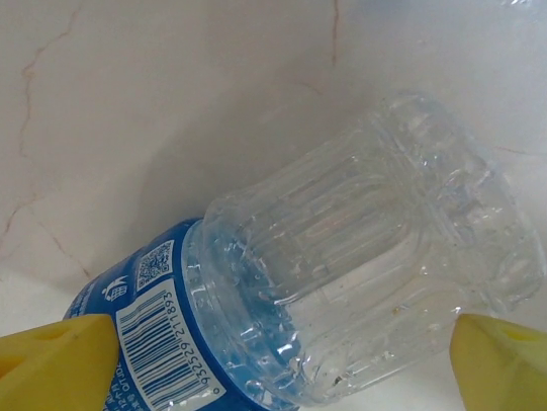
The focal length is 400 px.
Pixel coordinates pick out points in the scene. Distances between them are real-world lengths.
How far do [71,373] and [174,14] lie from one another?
10.2 centimetres

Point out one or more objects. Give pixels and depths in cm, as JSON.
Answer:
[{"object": "blue-labelled bottle", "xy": [362, 265], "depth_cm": 13.9}]

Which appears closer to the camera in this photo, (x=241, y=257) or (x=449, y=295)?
(x=241, y=257)

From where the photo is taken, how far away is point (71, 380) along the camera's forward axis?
0.077m

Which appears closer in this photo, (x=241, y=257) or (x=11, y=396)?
(x=11, y=396)

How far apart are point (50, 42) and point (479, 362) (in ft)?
0.498

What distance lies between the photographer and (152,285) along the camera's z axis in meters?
0.099

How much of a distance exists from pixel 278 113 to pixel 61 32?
0.246 ft

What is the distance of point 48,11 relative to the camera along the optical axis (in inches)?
4.92

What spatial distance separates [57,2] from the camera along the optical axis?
0.124 metres

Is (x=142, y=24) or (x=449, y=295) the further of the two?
(x=449, y=295)

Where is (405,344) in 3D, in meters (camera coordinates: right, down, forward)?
(0.052, 0.054, 0.155)

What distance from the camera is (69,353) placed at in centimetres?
7.7

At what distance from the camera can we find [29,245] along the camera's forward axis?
155 mm

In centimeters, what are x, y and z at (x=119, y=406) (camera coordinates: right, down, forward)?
(-3.6, 4.7, 9.4)

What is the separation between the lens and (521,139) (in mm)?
125

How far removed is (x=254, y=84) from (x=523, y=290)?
0.121 m

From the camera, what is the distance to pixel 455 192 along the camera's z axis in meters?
0.133
